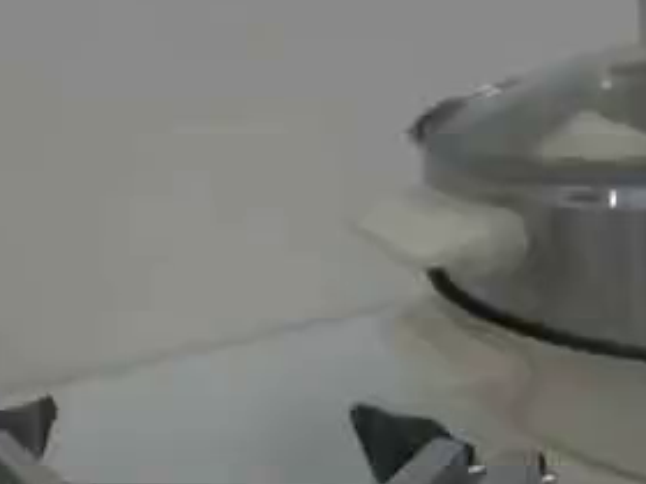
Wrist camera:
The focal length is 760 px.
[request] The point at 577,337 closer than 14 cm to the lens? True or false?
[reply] false
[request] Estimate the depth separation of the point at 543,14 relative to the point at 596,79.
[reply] 18.9 cm
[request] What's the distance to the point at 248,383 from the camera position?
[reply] 64.1 cm
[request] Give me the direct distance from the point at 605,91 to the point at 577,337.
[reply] 24.6 cm
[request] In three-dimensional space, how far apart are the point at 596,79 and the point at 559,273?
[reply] 24.2 cm
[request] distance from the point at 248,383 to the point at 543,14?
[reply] 40.2 cm
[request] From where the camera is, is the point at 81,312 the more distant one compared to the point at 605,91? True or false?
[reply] true
